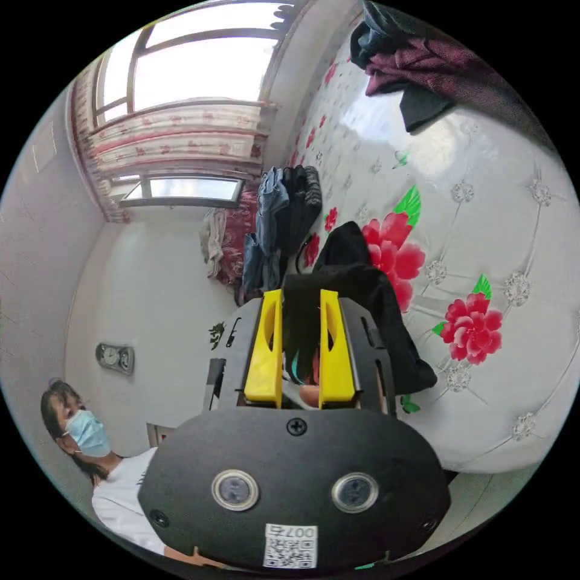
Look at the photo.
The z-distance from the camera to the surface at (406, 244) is 24 cm.
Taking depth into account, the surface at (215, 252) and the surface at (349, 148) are 139 cm apart.
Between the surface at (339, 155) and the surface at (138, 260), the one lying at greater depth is the surface at (138, 260).
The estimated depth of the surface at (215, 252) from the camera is 148 cm.
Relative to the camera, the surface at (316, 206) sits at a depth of 60 cm.
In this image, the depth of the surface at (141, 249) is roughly 172 cm.
